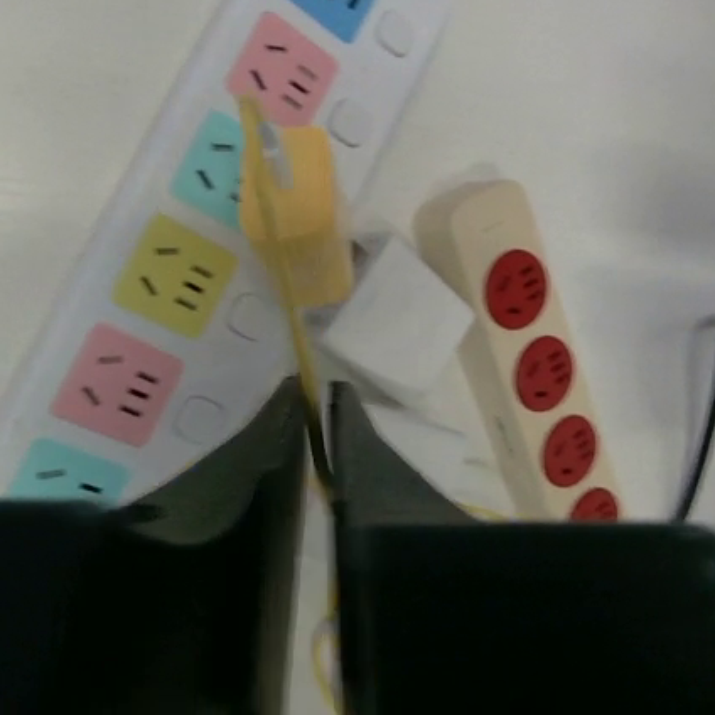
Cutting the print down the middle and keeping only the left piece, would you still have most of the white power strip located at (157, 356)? yes
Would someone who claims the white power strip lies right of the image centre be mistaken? yes
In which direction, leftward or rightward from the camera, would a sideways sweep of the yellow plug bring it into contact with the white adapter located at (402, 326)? rightward
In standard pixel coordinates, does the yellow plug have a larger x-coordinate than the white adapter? no
